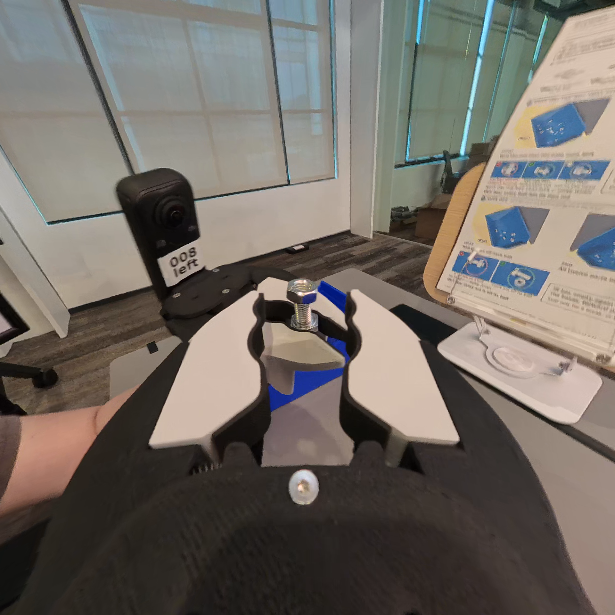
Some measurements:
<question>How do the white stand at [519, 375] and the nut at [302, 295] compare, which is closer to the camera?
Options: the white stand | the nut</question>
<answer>the nut</answer>
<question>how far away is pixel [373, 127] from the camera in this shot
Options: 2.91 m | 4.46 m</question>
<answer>2.91 m</answer>
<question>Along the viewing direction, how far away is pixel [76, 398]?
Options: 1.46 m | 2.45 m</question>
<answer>1.46 m</answer>
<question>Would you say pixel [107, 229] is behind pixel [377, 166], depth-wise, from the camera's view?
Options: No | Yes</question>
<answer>No</answer>
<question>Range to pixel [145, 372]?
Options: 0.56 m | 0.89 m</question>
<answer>0.56 m</answer>
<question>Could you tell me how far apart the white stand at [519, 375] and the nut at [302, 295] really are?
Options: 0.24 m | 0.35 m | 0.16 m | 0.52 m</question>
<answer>0.52 m</answer>
